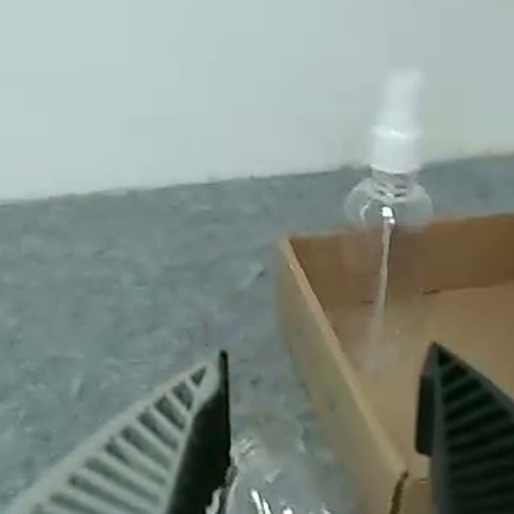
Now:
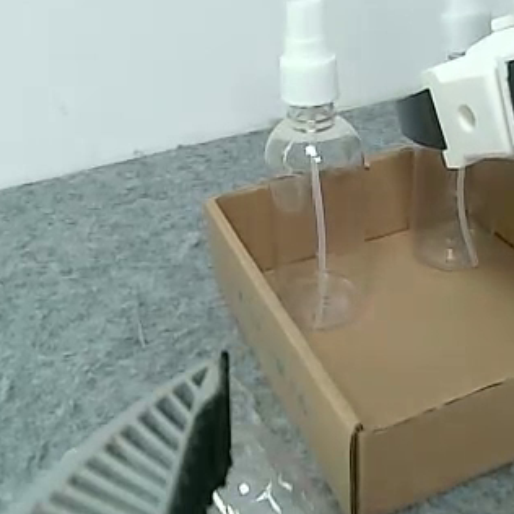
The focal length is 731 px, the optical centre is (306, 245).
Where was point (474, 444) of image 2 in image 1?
hidden
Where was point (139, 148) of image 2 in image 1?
[213, 173]
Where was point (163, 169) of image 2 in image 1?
[235, 198]
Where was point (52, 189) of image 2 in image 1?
[134, 200]
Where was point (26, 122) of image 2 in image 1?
[117, 137]
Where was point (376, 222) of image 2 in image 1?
[431, 277]
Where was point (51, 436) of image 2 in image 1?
hidden
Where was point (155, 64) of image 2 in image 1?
[241, 98]
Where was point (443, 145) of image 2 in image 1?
moved
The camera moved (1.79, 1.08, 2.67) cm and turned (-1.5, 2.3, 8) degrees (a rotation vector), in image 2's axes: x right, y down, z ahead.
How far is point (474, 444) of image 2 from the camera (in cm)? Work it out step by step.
Same point in image 1: hidden, so can't triangulate
Estimated depth ~ 25.6 cm
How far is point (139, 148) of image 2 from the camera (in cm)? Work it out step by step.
Same point in image 1: (213, 173)
Lens distortion: small
Without the rotation = (213, 173) rotated by (1.5, -2.3, -8) degrees = (172, 169)
Parallax in x = 172 - 139 = 33 px
Pixels from centre = 172 - 306 = -134 px
Depth = (focal length * move right - pixels from centre * move ahead) / parallax = (731 * 1.79 - (-134) * 2.67) / 33 = (1308.49 - (-357.78)) / 33 = 1666.27 / 33 = 50.5 cm
